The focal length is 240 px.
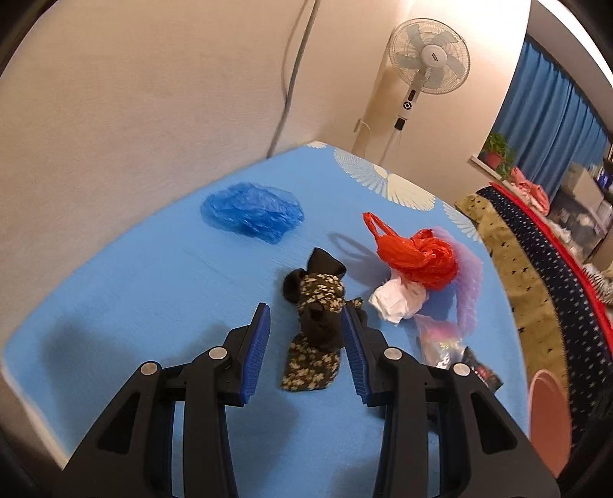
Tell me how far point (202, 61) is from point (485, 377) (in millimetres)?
379

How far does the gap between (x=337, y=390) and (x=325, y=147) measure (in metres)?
0.518

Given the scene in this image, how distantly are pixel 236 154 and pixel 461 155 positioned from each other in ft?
4.958

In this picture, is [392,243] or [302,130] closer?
[392,243]

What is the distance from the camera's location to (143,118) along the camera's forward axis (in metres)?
0.123

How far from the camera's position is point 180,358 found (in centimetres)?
12.0

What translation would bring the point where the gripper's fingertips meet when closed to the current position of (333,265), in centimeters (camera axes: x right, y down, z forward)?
(2.0, -2.3, 4.8)

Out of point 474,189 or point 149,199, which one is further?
point 474,189

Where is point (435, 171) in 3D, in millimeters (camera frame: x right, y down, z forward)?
(847, -518, 1324)

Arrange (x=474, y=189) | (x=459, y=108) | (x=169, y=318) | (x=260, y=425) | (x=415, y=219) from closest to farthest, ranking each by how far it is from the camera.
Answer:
1. (x=260, y=425)
2. (x=169, y=318)
3. (x=415, y=219)
4. (x=459, y=108)
5. (x=474, y=189)

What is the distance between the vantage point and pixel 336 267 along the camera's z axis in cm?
17.8

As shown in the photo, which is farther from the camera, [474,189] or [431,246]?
[474,189]

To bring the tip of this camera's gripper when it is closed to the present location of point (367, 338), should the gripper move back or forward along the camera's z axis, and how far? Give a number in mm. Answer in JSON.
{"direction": "back", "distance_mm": 40}

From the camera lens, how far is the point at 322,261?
0.179 m

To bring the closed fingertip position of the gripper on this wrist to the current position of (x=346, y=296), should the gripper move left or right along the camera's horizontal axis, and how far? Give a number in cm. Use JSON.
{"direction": "right", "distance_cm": 3.6}

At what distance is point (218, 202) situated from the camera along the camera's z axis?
21.2cm

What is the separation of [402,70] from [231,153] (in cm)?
116.3

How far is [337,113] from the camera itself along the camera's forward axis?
0.627 m

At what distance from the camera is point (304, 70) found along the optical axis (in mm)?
295

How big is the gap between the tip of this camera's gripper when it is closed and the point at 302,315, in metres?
0.011

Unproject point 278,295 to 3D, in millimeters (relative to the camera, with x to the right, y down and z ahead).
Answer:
(-22, 36, 185)

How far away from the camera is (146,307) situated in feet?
0.437

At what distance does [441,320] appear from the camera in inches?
8.47

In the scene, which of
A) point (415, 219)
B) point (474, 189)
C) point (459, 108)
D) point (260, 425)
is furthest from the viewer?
point (474, 189)

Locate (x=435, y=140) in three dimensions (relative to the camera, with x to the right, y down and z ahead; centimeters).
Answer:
(80.9, -69.4, 121.0)

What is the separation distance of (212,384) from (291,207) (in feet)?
0.692

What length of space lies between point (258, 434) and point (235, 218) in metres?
0.179
